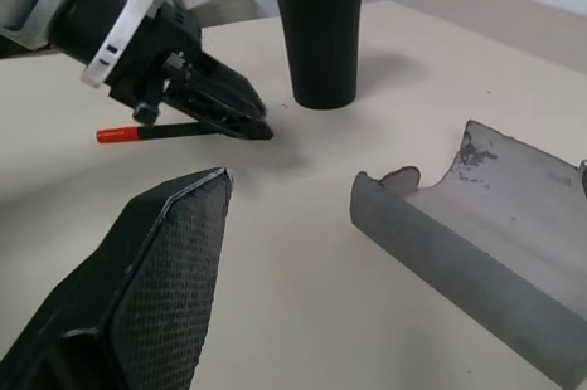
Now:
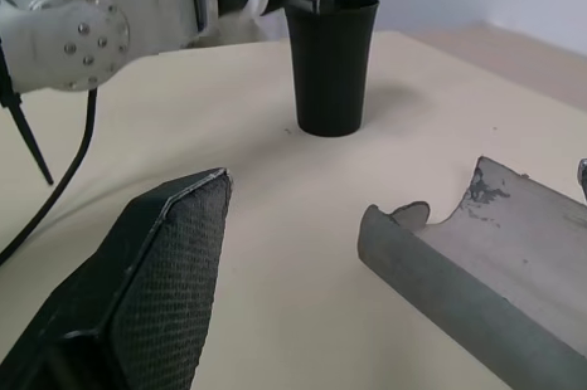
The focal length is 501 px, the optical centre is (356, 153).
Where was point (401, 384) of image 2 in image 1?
[391, 336]
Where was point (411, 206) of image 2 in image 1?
[401, 172]
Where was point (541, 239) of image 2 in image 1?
[528, 197]
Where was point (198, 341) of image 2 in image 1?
on the gripper
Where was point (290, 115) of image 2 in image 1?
[286, 90]
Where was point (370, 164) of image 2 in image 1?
[365, 133]
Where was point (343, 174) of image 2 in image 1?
[338, 144]
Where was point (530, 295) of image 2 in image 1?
[517, 250]
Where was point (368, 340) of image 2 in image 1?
[361, 298]
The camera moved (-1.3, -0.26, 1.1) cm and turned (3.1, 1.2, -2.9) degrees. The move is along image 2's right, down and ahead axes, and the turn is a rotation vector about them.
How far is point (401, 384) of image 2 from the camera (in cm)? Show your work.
Match in image 1: (391, 336)
Lens distortion: small
Without the rotation = (391, 336) rotated by (-3.1, -1.2, 2.9) degrees = (371, 368)
Disparity in x = 371 - 401 = -30 px
Pixels from centre = 371 - 356 = 15 px
Depth = (focal length * move right - pixels from centre * move ahead) / disparity = (501 * (-1.3) - 15 * 1.1) / (-30) = (-651.3 - 16.5) / (-30) = -667.8 / (-30) = 22.3 cm
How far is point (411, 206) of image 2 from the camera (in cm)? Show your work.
Match in image 1: (401, 172)
Lens distortion: small
Without the rotation = (401, 172) rotated by (-3.1, -1.2, 2.9) degrees = (389, 201)
Disparity in x = 389 - 411 = -22 px
Pixels from centre = 389 - 356 = 33 px
Depth = (focal length * move right - pixels from centre * move ahead) / disparity = (501 * (-1.3) - 33 * 1.1) / (-22) = (-651.3 - 36.3) / (-22) = -687.6 / (-22) = 31.3 cm
